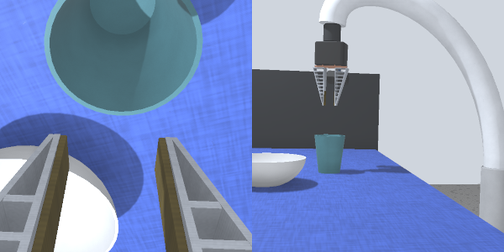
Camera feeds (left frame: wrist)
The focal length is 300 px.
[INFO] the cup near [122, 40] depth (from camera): 0.25 m.
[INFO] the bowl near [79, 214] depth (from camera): 0.39 m.
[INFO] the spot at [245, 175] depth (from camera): 0.37 m.
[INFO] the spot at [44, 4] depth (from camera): 0.24 m.
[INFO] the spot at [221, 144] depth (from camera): 0.34 m.
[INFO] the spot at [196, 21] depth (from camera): 0.15 m.
